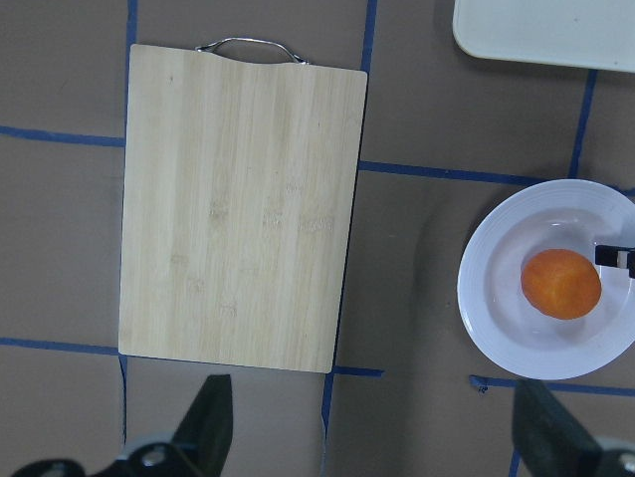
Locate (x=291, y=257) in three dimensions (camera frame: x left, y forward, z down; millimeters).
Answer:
(29, 506, 21)

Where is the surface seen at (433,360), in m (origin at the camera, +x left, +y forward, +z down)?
(-0.137, 0.545, 0.145)

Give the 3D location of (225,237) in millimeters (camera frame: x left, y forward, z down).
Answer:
(99, 499, -1)

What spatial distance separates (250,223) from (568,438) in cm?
41.3

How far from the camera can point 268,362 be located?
0.527 m

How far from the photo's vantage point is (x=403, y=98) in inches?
19.32

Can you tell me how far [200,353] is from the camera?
0.523 meters

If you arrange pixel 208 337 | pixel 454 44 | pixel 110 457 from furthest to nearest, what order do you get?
pixel 110 457 → pixel 208 337 → pixel 454 44

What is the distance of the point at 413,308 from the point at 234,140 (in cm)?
27.4

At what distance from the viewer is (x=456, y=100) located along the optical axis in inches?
19.37

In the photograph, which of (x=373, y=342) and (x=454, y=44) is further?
(x=373, y=342)

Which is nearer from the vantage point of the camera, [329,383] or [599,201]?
[599,201]

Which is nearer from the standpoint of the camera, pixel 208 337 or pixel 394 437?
pixel 208 337

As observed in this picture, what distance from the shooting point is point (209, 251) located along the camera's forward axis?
0.501 m

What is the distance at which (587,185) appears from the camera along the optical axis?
1.569 feet

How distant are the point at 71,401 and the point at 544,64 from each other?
25.71 inches

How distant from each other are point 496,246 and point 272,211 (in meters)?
0.243

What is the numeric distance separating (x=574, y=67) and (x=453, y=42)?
0.134m

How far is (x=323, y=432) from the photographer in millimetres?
558

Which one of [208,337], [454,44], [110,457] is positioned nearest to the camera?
[454,44]

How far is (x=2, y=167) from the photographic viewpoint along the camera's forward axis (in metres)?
0.494

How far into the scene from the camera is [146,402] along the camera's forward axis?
54.5 centimetres

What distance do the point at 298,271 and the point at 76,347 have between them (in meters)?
0.272
